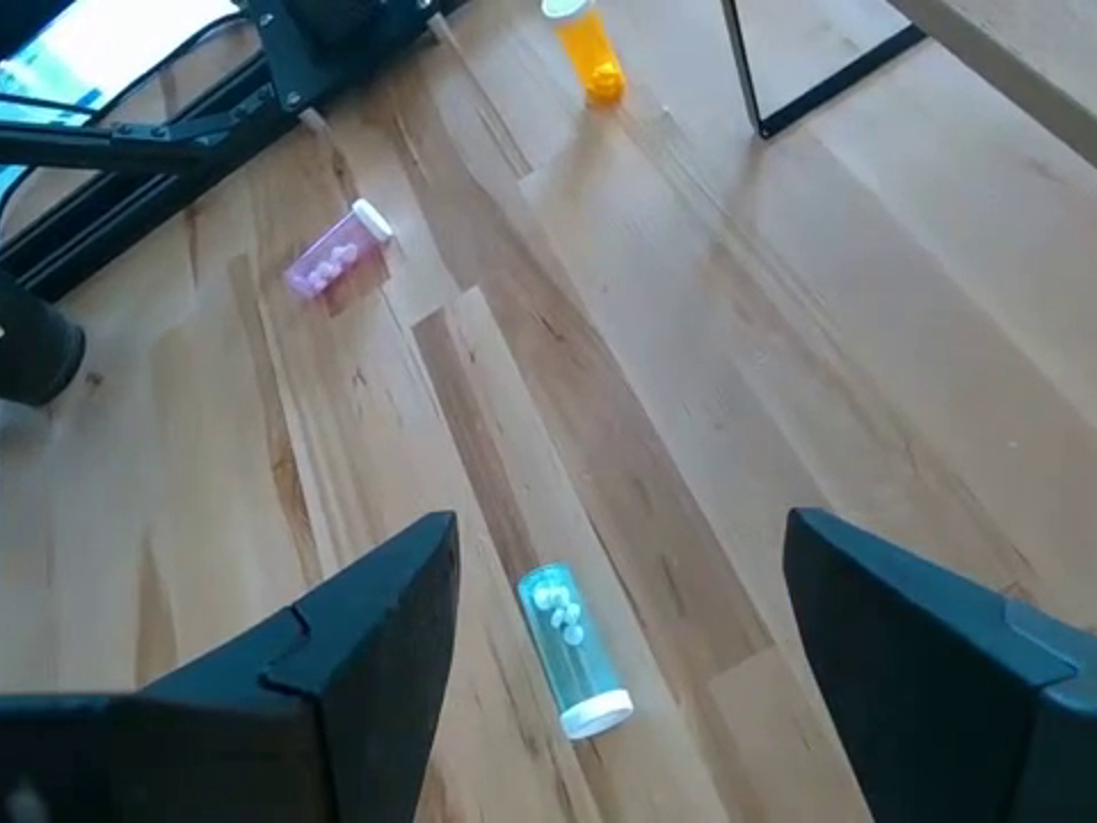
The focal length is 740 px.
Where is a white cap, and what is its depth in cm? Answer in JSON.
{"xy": [590, 716], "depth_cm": 26.2}
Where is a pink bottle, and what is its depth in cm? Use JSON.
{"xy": [357, 236], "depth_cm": 43.1}
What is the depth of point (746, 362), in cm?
31.8
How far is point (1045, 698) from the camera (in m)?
0.06
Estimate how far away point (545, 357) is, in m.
0.36
